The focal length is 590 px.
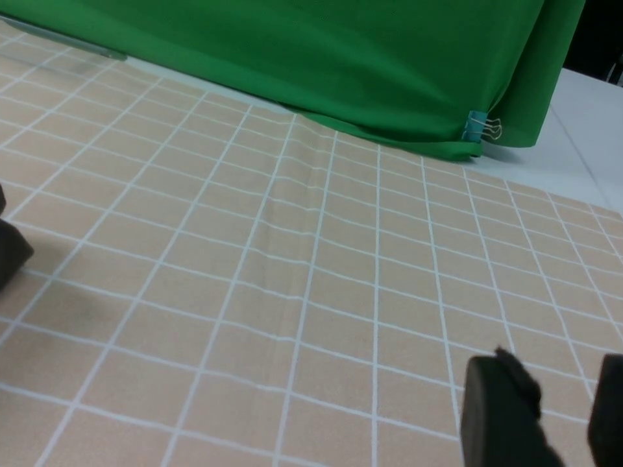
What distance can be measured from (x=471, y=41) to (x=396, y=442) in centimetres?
41.8

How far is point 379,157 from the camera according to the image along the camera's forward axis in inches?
22.49

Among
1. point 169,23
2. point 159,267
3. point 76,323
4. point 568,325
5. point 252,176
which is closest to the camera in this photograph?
point 76,323

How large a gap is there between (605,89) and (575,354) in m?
0.826

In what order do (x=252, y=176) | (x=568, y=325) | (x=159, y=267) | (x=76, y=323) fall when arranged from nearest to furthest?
(x=76, y=323)
(x=159, y=267)
(x=568, y=325)
(x=252, y=176)

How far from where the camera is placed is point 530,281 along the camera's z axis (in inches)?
17.76

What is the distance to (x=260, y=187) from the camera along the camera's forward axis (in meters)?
0.468

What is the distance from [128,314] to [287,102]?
13.93 inches

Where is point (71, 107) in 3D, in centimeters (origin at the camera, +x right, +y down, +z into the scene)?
(-19.7, -10.4, 49.8)

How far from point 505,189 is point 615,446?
1.679 feet

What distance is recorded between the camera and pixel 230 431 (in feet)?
0.909

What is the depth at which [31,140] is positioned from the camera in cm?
44.1

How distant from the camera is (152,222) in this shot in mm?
395

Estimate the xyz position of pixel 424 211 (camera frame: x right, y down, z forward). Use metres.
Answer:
(0.097, -0.019, 0.504)

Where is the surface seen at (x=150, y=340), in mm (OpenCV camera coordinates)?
(-84, 56, 311)

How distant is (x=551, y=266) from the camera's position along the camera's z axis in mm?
479

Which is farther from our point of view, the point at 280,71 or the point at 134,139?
the point at 280,71

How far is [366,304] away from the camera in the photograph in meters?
0.379

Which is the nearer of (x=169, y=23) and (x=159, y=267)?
(x=159, y=267)

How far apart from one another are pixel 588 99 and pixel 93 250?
2.861 ft

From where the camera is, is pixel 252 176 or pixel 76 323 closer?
pixel 76 323

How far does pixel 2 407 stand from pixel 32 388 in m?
0.014

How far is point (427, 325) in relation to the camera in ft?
1.235
